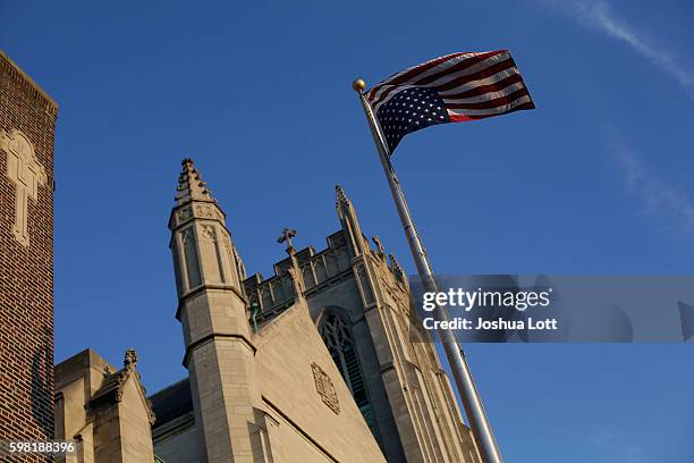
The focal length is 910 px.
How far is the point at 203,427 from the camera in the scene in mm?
16891

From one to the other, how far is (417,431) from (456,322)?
18.2 m

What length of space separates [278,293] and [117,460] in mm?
32718

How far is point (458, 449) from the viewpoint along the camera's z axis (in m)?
34.6

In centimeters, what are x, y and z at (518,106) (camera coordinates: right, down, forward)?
(280, -204, 1488)

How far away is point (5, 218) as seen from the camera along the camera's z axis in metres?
11.1

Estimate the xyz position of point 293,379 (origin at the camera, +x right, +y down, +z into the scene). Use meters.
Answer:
(-1.33, 3.65, 22.55)

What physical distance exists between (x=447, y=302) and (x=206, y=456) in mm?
5170

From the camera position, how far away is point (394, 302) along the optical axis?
40.1m

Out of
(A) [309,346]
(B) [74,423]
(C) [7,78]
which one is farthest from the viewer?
(A) [309,346]

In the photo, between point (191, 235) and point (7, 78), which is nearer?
point (7, 78)

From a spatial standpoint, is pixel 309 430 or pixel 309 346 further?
pixel 309 346

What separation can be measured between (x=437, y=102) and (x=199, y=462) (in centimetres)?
905

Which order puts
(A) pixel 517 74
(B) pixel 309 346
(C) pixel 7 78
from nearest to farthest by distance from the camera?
1. (C) pixel 7 78
2. (A) pixel 517 74
3. (B) pixel 309 346

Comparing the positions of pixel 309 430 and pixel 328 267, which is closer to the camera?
pixel 309 430

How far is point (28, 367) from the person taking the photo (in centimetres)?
1018

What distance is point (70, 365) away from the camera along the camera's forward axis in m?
11.4

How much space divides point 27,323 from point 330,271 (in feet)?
102

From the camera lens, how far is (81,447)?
1039 centimetres

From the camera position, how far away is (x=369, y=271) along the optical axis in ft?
130

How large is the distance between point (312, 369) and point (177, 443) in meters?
5.85

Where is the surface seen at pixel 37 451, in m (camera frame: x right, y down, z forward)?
(-3.25, 2.31, 9.60)

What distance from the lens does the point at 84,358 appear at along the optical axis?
11.3 metres
